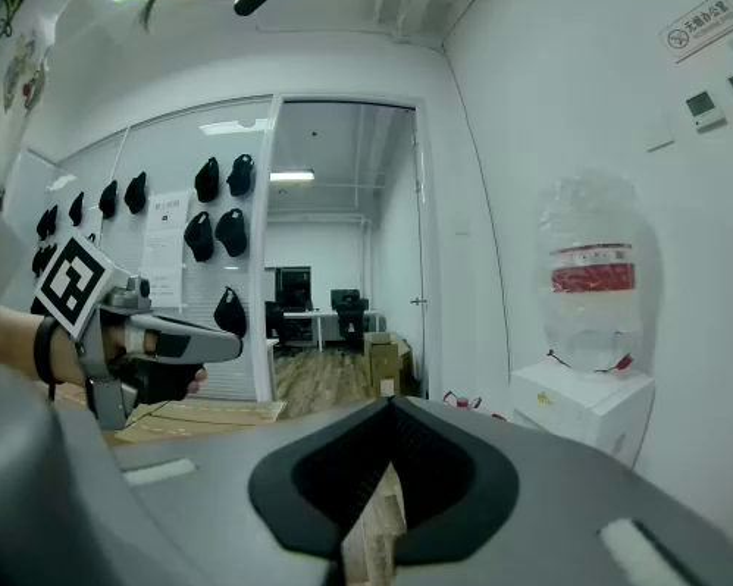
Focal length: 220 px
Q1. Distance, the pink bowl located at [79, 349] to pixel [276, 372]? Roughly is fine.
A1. no pink bowl in view

